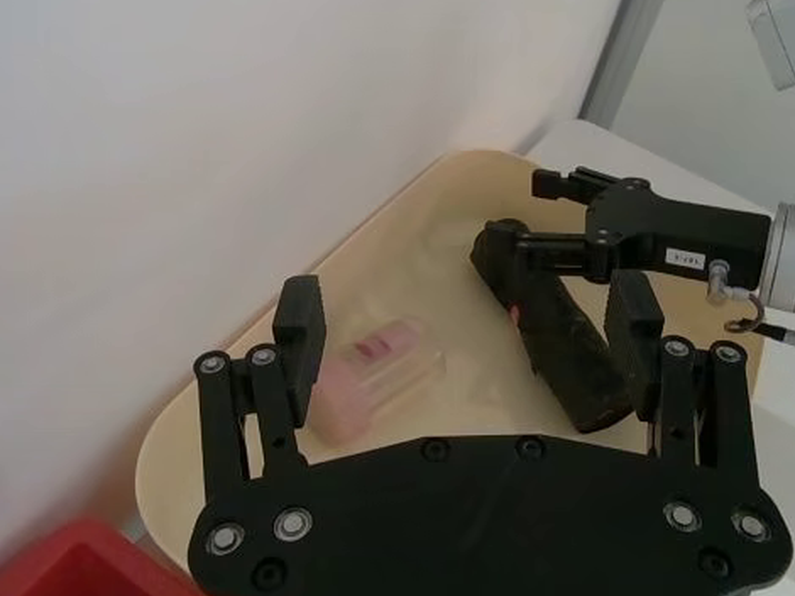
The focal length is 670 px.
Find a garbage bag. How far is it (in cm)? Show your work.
Position in the image: (567, 349)
Endpoints: (482, 232), (618, 422)
Size in pixels = √((618 - 482)² + (422 - 232)²) = 234 px
True size ≈ 16.3 cm
Depth = focal length · true size / size in pixels = 670 · 16.3 / 234 = 46.7 cm
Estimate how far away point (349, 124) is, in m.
0.345
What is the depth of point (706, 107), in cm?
73.6
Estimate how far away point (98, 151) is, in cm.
21.3
